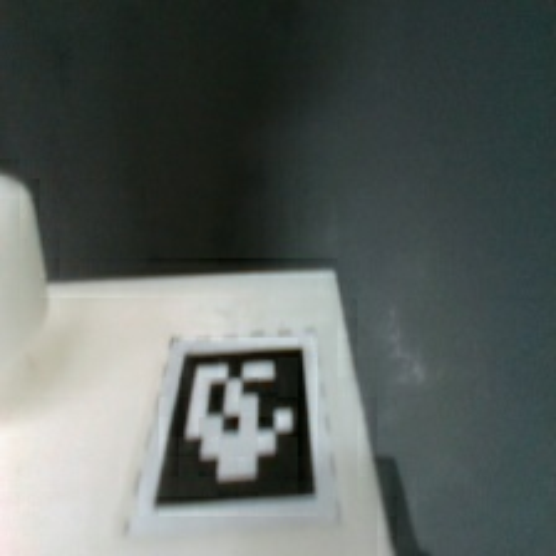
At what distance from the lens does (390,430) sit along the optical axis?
15.0 centimetres

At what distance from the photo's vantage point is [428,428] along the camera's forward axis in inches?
5.89

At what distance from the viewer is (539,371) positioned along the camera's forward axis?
0.473 ft

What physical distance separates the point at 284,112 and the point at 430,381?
7.7cm

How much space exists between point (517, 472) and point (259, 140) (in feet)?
0.411

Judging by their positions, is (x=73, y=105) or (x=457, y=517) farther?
(x=457, y=517)

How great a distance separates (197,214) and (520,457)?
13.4 cm

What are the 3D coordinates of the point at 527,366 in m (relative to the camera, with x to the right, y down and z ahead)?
(0.090, 0.019, 0.144)

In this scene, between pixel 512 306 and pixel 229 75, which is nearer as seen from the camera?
pixel 229 75

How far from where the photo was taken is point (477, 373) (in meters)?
0.144

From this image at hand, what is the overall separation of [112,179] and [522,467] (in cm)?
16.3

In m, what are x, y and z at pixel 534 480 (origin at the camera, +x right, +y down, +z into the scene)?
(0.101, 0.046, 0.156)

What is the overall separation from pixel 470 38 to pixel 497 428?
3.31 inches

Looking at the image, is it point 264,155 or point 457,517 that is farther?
point 457,517

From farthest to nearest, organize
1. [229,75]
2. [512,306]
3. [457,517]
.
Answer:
[457,517] → [512,306] → [229,75]

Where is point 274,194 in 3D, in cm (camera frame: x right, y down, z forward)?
(-0.2, -1.4, 12.7)

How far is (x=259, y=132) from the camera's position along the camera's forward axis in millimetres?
122

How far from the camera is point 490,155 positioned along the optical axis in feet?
0.409

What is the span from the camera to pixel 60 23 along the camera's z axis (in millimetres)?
114

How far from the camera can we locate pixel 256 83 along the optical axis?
0.118 metres

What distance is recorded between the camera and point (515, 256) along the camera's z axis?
0.437ft

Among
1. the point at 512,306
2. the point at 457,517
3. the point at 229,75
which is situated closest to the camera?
the point at 229,75
